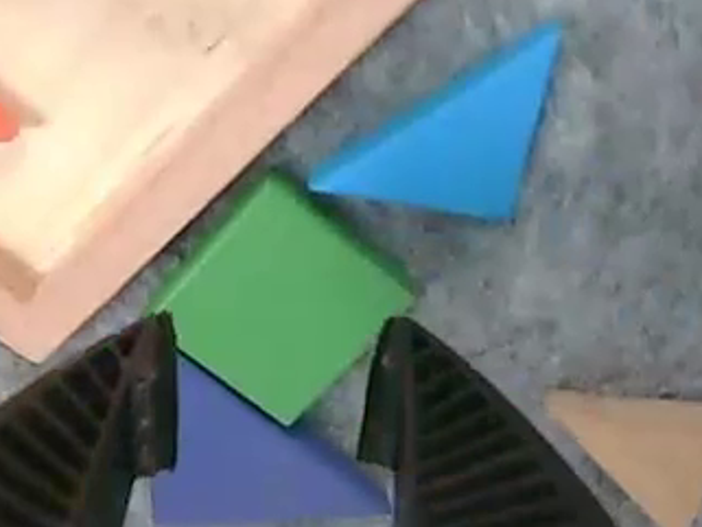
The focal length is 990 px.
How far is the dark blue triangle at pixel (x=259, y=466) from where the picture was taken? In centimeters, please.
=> 19.7 cm
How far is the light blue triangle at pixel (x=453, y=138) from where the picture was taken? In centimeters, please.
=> 17.1 cm
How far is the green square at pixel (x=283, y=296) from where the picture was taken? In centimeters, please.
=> 18.1 cm
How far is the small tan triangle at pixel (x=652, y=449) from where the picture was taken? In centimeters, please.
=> 21.6 cm
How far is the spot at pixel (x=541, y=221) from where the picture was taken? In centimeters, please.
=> 18.9 cm
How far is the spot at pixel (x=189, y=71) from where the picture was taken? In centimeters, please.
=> 16.6 cm
